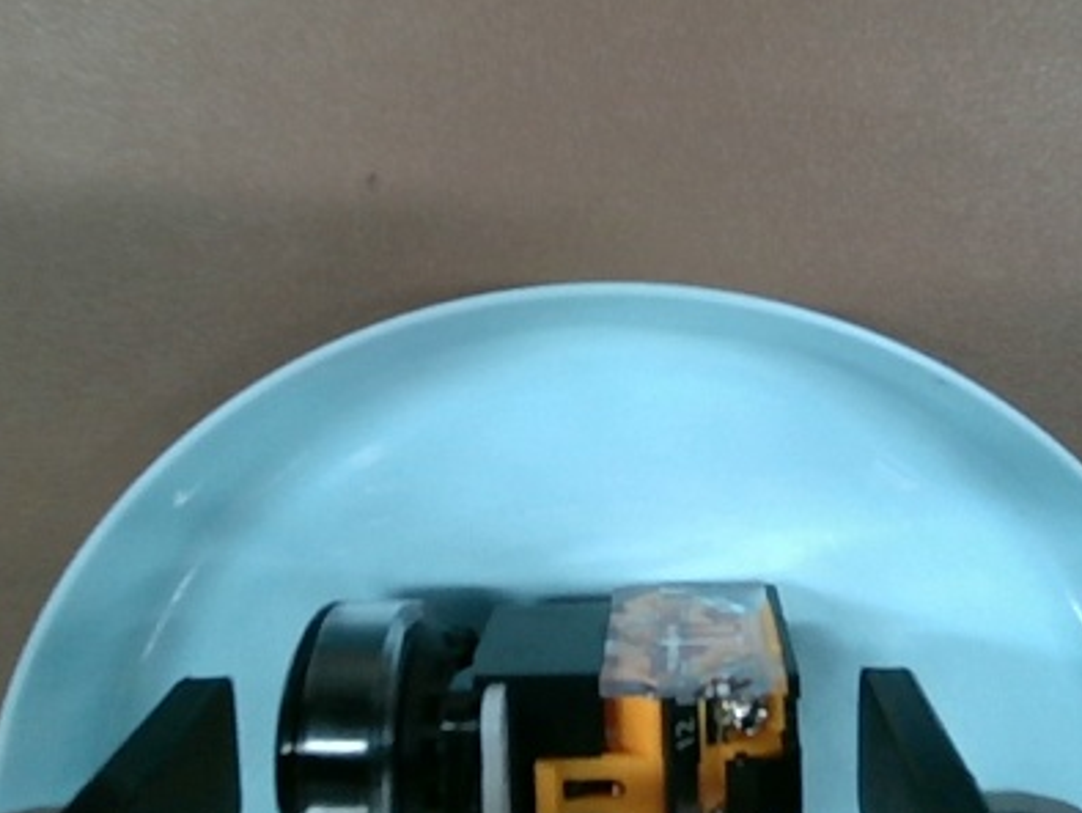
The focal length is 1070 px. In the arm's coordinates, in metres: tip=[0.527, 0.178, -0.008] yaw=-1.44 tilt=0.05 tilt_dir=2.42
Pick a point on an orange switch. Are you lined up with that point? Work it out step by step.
Orange switch: at (616, 751)
Where the gripper would land: (554, 694)
Gap right in the picture ~ 0.011 m
Gap up in the picture ~ 0.008 m (measured parallel to the ground, though from here the point appears below the landing spot)
Picture right, in the arm's axes = (cos(yaw), sin(yaw)) = (cos(-1.44), sin(-1.44)) = (0.130, -0.991)
Picture up, in the arm's axes = (-sin(yaw), cos(yaw)) = (0.991, 0.130)
Move = gap right * picture right + gap up * picture up = 0.011 * (0.130, -0.991) + 0.008 * (0.991, 0.130) = (0.009, -0.010) m
New position = tip + move = (0.527, 0.178) + (0.009, -0.010) = (0.536, 0.168) m
Length of the move = sqrt(0.009**2 + (-0.010)**2) = 0.013 m
Lined up (within 0.02 m)? 0.013 < 0.02, so yes
